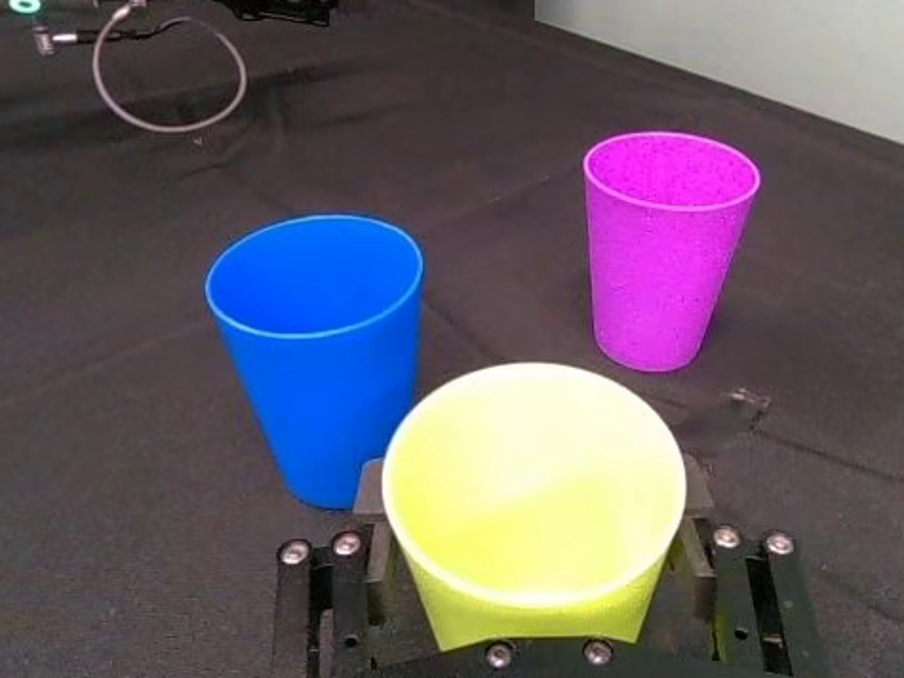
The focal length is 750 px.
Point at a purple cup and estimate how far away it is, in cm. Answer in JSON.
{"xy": [670, 248], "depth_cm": 25.9}
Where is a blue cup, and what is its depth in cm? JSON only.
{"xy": [314, 296], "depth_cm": 25.9}
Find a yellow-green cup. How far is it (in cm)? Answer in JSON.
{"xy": [535, 480], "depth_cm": 18.2}
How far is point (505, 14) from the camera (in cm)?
73.4
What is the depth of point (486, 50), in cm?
64.5
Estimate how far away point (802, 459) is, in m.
0.264
